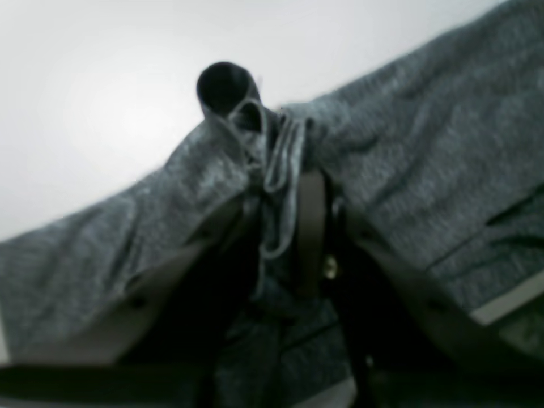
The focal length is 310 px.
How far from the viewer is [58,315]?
195 millimetres

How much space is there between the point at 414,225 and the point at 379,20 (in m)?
0.138

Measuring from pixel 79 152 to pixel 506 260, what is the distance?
11.13 inches

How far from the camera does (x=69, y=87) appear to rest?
0.679 ft

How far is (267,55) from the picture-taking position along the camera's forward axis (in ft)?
0.665

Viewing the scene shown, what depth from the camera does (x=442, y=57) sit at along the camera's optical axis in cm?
19.8

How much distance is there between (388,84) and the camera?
199 mm

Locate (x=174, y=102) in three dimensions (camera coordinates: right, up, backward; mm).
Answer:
(-62, 65, -201)

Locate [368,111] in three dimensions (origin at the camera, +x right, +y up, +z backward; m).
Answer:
(0.063, 0.059, -0.196)

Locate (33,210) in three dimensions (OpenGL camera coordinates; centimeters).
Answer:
(-15.1, -0.4, -20.2)

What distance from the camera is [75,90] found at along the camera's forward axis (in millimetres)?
206

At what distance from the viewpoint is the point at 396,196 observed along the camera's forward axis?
19.0 centimetres

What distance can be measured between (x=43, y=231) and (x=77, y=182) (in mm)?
37

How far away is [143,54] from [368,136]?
0.156 metres

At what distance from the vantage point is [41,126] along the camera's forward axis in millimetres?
206

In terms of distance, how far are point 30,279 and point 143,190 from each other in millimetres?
91

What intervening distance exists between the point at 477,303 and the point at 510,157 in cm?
9.6

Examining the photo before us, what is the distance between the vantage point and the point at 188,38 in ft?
0.676
